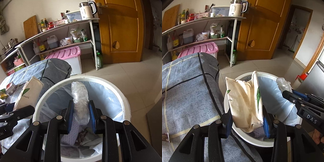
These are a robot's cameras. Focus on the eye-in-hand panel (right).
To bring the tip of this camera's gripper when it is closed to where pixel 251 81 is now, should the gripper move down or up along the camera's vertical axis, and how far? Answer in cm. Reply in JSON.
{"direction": "up", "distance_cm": 4.4}

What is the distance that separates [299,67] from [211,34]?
221.7 cm

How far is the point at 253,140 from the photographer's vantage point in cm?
11.8

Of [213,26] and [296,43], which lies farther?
[296,43]

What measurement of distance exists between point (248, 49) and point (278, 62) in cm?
79.5

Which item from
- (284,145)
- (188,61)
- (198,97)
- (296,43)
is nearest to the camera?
(284,145)

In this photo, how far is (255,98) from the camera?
101mm

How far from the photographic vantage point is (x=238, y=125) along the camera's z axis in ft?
0.28

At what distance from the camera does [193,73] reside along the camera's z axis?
0.23 metres

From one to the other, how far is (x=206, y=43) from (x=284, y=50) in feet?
8.85

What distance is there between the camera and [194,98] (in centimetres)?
16.5

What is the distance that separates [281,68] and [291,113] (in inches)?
53.97

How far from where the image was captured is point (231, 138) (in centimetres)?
11.7

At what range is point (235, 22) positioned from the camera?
691mm

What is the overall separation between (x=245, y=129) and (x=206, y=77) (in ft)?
0.65

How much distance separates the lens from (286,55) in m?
2.03

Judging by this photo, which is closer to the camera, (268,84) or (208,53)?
(268,84)

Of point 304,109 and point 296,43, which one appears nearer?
point 304,109

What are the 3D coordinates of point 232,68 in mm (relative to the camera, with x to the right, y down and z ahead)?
(-165, -191, 1125)

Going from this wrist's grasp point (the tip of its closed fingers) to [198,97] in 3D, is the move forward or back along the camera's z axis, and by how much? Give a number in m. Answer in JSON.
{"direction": "forward", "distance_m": 0.041}

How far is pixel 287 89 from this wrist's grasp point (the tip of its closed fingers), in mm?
103

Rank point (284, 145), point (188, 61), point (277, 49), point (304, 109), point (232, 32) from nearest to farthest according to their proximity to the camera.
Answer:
point (284, 145) → point (304, 109) → point (188, 61) → point (232, 32) → point (277, 49)

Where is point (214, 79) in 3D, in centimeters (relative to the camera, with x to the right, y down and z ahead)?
(-10.6, -0.7, 26.9)

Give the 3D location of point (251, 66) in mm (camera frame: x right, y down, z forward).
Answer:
(141, -235, 1227)

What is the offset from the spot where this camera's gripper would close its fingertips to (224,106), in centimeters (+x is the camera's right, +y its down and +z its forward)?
(-5.5, 1.7, 4.9)

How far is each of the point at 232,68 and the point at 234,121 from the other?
3.531 ft

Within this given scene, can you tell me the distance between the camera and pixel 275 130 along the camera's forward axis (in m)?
0.06
